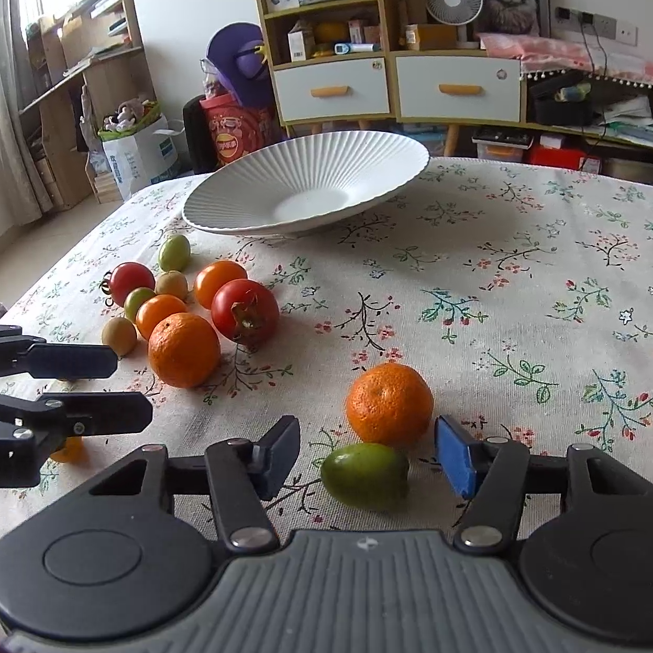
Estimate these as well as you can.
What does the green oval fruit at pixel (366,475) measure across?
roughly 33 mm
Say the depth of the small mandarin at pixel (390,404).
roughly 151 mm
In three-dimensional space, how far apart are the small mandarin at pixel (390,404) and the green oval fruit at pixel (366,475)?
roughly 30 mm
